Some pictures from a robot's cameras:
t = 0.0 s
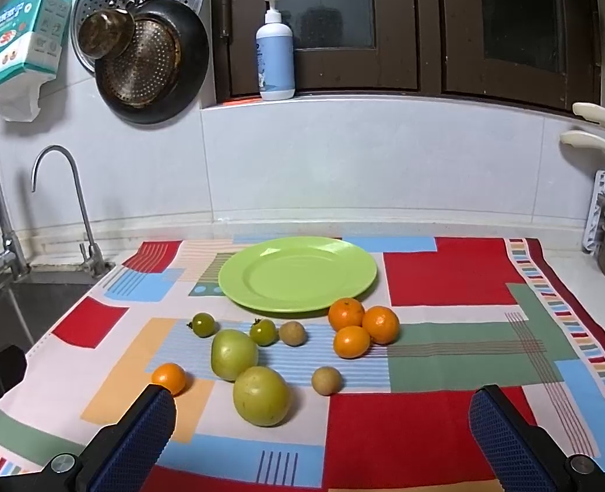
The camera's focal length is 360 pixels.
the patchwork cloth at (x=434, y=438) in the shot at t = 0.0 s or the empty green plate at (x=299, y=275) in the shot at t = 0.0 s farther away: the empty green plate
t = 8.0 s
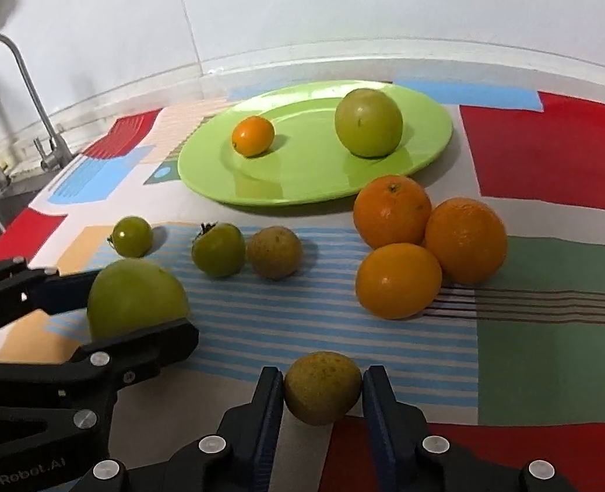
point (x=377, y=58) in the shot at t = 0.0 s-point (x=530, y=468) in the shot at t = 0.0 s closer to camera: point (x=530, y=468) in the shot at t = 0.0 s
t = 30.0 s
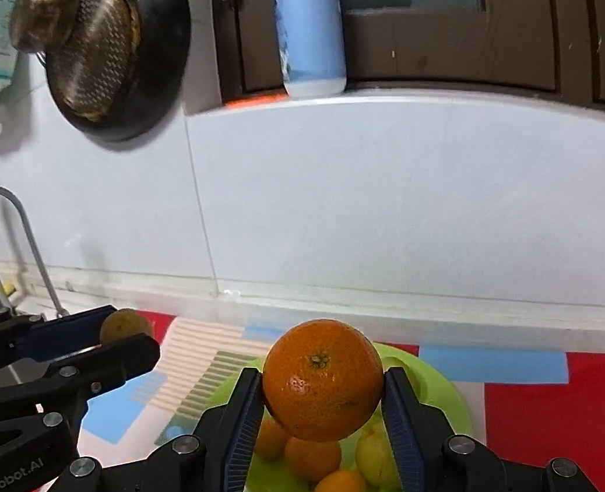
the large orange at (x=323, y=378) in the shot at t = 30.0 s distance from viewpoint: 10 centimetres
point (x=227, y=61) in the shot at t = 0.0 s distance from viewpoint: 59 centimetres
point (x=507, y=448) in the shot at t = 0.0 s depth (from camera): 7 centimetres
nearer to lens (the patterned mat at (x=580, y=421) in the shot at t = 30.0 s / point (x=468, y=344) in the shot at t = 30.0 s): the patterned mat at (x=580, y=421) in the shot at t = 30.0 s
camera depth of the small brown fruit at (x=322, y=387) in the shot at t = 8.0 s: 11 centimetres
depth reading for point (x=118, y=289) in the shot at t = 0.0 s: 51 centimetres
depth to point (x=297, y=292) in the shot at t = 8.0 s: 17 centimetres
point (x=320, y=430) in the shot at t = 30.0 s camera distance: 10 centimetres
